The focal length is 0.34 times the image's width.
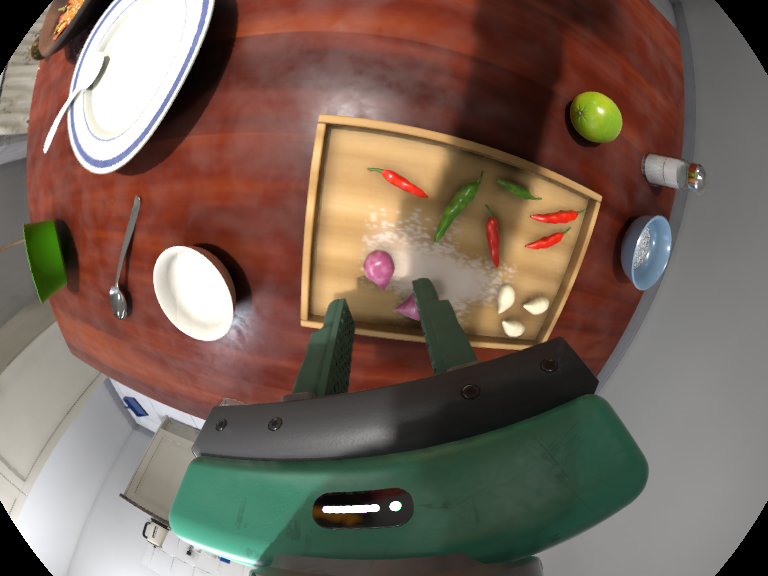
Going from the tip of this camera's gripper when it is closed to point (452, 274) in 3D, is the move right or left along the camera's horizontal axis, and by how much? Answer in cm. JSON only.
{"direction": "right", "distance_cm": 6.2}

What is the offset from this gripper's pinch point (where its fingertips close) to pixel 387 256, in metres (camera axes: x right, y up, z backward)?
(0.004, 0.033, -0.051)

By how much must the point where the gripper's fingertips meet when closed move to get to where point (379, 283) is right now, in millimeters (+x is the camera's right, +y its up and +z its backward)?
(-3, 13, -62)

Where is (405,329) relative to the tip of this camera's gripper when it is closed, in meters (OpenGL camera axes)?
(0.021, -0.030, -0.095)

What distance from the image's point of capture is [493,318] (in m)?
0.252

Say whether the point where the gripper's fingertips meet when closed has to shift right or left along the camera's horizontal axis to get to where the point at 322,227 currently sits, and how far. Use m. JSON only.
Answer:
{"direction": "left", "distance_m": 0.049}

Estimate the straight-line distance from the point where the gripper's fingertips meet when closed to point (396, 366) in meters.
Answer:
0.152

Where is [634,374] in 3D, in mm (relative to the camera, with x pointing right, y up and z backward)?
(1622, -560, -1097)

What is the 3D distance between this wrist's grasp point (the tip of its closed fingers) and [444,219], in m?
0.093

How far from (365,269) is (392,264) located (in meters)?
0.022

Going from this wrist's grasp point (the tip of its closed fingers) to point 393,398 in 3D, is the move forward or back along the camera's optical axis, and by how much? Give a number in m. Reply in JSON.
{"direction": "back", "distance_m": 0.092}

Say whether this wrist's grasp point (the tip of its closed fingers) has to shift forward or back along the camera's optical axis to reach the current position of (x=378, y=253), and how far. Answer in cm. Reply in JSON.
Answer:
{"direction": "forward", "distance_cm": 5.1}

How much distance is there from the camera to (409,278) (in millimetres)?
230

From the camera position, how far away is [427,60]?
153mm

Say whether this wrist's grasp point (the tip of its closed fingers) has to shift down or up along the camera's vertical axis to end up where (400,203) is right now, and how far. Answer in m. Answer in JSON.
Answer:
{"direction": "up", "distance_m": 0.076}

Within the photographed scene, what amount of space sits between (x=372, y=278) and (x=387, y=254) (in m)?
0.022

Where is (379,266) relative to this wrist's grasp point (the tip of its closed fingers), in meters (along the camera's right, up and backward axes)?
(-0.003, 0.026, -0.050)

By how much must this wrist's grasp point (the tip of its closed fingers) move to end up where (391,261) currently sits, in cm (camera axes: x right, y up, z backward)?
(0.7, 3.0, -5.4)

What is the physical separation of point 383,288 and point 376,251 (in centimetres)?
3.3

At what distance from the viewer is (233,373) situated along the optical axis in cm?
28.9
